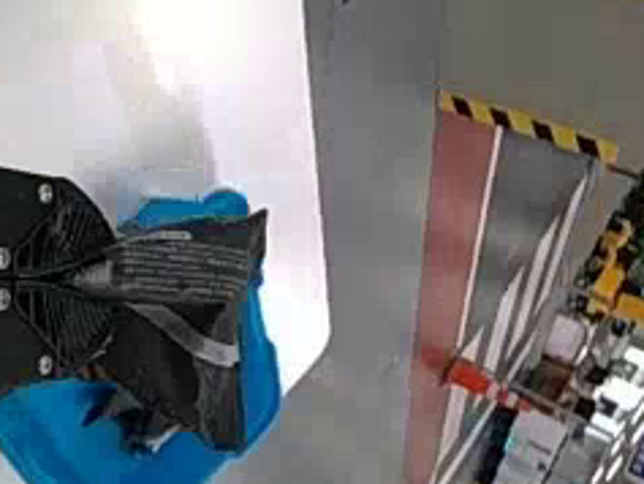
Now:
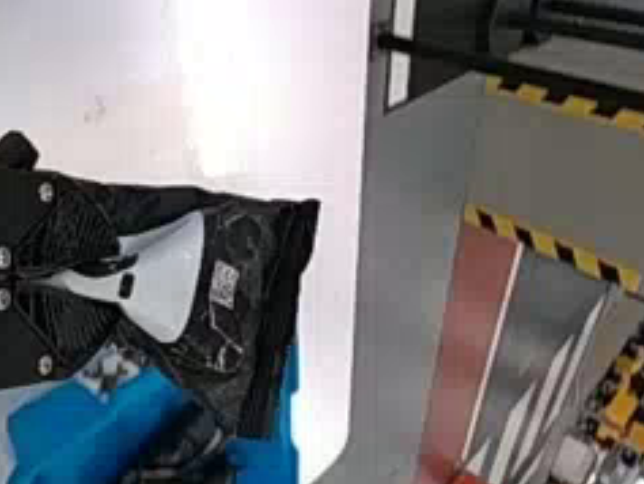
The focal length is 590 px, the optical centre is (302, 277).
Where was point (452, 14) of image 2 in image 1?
out of view
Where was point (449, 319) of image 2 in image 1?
[432, 212]
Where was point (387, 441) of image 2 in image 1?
[382, 339]
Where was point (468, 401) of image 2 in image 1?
[458, 293]
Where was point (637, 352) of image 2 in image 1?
[622, 226]
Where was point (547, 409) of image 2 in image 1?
[536, 292]
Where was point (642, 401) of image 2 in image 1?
[629, 273]
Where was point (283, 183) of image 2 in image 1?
[219, 68]
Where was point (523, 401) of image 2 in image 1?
[512, 287]
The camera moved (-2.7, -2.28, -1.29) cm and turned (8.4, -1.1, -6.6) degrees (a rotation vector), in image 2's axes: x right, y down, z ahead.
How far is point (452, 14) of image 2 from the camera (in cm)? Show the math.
Same point in image 1: out of view, so can't triangulate
Depth ≈ 201.0 cm
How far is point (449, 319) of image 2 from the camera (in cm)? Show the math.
Same point in image 1: (432, 212)
Lens distortion: small
Without the rotation = (432, 212) rotated by (-8.4, 1.1, 6.6) degrees = (445, 315)
Disparity in x = 445 - 449 = -4 px, too small to triangulate
Depth ≈ 325.1 cm
